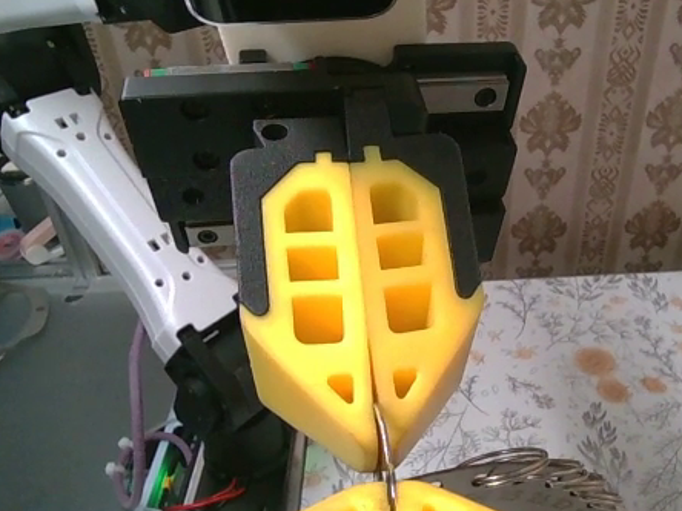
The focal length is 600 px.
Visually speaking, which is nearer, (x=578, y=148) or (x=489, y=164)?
(x=489, y=164)

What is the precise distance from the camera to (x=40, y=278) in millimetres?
776

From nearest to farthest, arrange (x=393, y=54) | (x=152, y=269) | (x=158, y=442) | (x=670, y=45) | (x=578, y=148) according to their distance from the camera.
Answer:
(x=393, y=54) < (x=152, y=269) < (x=158, y=442) < (x=670, y=45) < (x=578, y=148)

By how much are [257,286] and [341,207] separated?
25mm

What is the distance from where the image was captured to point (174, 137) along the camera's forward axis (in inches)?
5.97

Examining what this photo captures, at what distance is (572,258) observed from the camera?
752mm

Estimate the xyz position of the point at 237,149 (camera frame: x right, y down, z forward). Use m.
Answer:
(-0.026, -0.027, 0.157)

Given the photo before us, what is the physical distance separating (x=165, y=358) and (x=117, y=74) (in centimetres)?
37.4

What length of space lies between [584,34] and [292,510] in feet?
1.757

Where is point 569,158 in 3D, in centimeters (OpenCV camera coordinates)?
(26.4, -11.2, 68.2)

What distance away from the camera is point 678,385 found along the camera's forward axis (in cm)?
52.0

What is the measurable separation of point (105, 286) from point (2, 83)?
372mm

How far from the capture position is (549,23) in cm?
60.7

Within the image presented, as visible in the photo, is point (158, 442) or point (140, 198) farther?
point (158, 442)

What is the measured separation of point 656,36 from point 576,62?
0.083 metres

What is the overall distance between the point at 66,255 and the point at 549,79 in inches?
23.83

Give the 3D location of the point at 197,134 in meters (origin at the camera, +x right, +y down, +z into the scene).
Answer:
(-0.035, -0.030, 0.152)

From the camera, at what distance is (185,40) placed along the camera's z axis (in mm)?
638

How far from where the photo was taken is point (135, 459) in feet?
1.580

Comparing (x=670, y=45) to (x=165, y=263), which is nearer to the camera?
(x=165, y=263)

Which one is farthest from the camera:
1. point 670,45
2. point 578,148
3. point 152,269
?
point 578,148

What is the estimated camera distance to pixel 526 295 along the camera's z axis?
656 millimetres

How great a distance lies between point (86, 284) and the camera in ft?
2.471
